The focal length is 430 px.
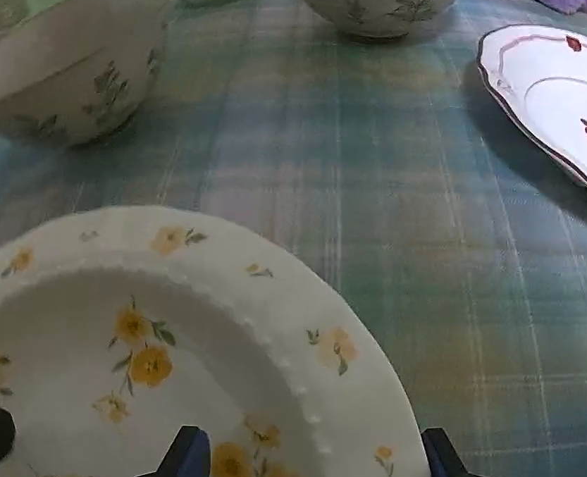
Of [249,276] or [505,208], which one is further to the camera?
[505,208]

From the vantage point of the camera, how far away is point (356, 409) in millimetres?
97

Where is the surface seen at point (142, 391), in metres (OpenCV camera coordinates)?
(-0.049, 0.047, 0.126)

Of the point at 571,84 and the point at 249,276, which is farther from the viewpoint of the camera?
the point at 571,84

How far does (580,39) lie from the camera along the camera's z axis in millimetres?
222

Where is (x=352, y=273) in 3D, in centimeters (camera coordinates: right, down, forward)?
(2.2, 1.3, 15.9)

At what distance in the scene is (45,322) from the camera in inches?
5.14

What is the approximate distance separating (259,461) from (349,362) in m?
0.04

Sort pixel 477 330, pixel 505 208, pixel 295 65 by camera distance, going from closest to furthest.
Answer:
pixel 477 330 < pixel 505 208 < pixel 295 65

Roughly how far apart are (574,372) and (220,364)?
0.12 m

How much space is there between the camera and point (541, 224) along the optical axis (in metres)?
0.17

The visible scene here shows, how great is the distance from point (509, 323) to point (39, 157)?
10.24 inches

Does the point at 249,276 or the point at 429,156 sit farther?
the point at 429,156

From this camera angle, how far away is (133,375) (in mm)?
129

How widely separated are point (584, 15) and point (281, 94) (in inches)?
13.66

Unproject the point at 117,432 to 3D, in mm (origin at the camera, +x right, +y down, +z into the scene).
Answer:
(-58, 60, 122)

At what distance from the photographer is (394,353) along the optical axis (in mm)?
139

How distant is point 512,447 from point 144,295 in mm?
127

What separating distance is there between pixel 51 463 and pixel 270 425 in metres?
0.08

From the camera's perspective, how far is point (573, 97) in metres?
0.22

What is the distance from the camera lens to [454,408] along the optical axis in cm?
12.5

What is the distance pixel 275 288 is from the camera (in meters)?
0.12

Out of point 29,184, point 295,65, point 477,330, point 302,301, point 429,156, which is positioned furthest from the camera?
point 295,65
